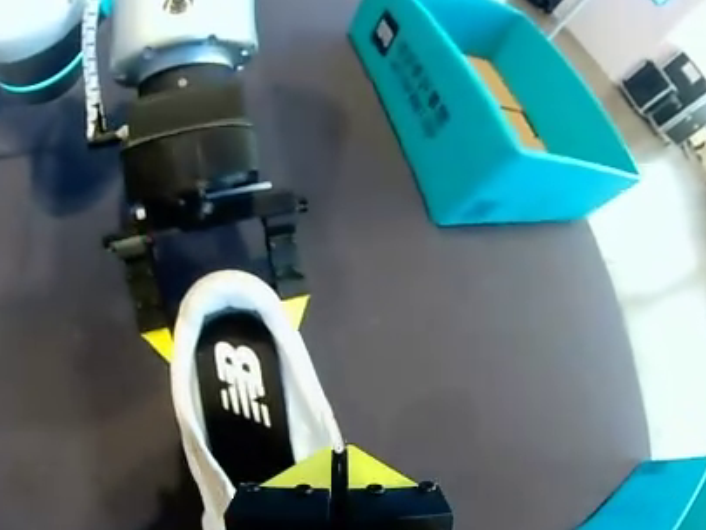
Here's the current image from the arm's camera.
Q: depth of point (264, 159) relative to point (54, 391), how much more
I need it in meters. Return JSON.
A: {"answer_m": 0.146}
Q: How much deeper does point (586, 389) sit in the image than point (171, 128) in meters? Return JSON.
A: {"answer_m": 0.223}
Q: Check whether the distance from the camera to the insole @ (250, 398) exceeds 0.098 meters. Return JSON.
A: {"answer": true}
